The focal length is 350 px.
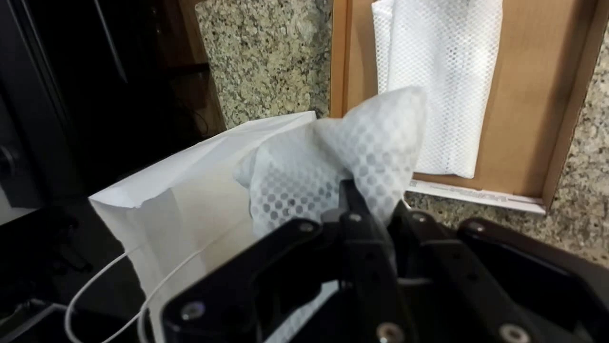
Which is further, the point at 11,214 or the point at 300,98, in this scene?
the point at 11,214

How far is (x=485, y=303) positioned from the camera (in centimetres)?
7.9

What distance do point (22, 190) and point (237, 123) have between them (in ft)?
3.395

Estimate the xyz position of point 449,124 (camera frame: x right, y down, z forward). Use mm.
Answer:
(210, -70, 513)

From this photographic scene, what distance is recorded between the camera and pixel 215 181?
385 mm

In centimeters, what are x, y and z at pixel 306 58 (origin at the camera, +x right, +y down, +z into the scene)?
(-0.1, -19.3, 59.2)

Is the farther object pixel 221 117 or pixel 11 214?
pixel 221 117

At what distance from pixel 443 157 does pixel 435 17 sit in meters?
0.199

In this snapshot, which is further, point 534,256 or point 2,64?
point 2,64

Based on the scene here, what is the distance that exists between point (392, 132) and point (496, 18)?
1.345 feet

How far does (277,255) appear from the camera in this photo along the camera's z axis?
106 millimetres

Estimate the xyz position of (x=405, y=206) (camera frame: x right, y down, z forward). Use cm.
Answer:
(4.1, 1.4, 14.3)

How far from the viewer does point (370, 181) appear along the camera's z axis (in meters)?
0.147

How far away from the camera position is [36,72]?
41.78 inches

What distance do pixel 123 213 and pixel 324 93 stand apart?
0.367 metres

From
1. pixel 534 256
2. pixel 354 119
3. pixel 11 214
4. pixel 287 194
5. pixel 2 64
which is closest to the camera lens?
pixel 534 256

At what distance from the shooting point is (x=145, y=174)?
408 millimetres

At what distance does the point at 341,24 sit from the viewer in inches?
21.48

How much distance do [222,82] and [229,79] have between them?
0.057 feet

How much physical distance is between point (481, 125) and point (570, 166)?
5.28 inches

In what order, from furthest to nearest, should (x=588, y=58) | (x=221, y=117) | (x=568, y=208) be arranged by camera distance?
(x=221, y=117) > (x=568, y=208) > (x=588, y=58)

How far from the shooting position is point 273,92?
639 millimetres

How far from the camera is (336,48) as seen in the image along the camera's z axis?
1.844ft
